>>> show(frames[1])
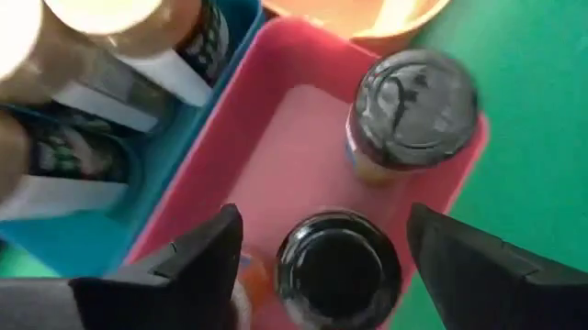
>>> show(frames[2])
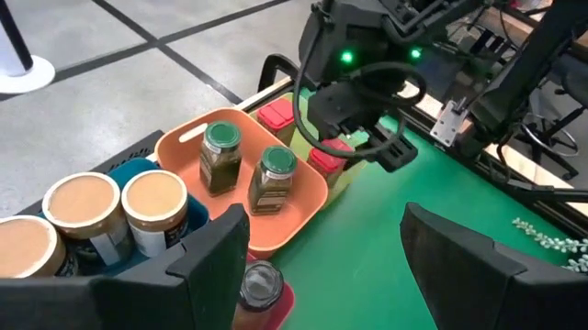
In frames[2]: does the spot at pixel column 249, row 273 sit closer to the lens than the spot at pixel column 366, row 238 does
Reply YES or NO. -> YES.
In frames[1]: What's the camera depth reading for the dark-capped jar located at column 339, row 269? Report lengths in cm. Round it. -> Its depth is about 10 centimeters.
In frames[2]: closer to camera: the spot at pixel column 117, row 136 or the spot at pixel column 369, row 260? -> the spot at pixel column 369, row 260
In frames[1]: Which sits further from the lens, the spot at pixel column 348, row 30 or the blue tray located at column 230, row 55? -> The spot at pixel column 348, row 30, it's more distant.
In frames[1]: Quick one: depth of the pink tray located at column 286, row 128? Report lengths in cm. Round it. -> About 22 centimeters.
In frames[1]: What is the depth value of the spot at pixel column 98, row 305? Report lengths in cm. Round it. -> It's roughly 4 centimeters from the lens.
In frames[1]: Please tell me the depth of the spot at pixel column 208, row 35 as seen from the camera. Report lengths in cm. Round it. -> Looks like 15 centimeters.
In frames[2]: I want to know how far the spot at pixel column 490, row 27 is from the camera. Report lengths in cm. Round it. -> Approximately 155 centimeters.
